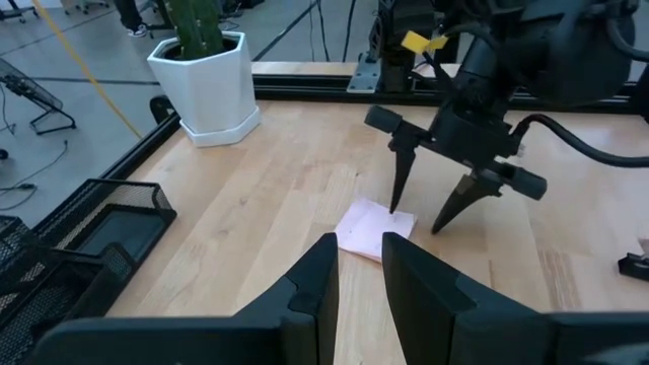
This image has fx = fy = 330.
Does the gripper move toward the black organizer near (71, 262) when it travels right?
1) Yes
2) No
2

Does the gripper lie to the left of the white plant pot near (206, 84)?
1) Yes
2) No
2

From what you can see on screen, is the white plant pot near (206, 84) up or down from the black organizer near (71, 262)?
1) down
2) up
2

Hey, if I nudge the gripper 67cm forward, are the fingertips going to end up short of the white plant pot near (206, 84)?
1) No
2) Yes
1

